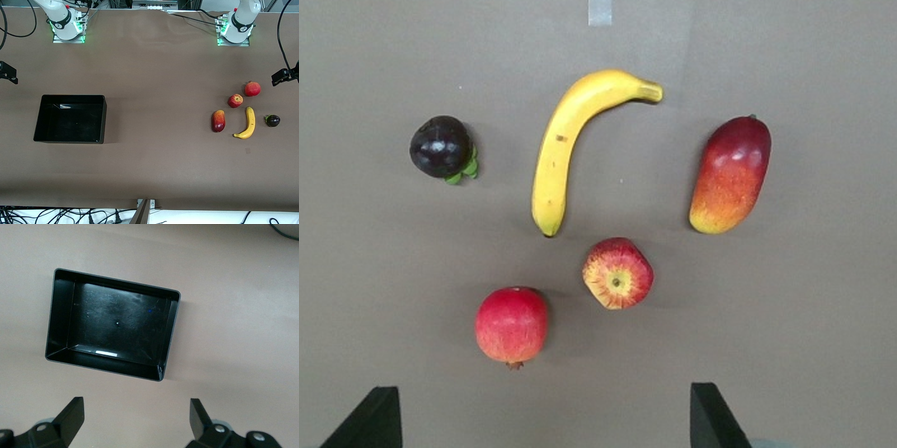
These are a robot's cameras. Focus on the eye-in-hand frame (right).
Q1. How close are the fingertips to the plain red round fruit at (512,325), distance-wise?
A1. 34 cm

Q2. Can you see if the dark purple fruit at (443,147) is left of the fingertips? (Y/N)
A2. Y

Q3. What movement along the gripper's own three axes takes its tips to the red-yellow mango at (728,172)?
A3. 15 cm to the right, then 7 cm up, then 30 cm forward

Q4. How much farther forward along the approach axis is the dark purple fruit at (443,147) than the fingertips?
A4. 32 cm

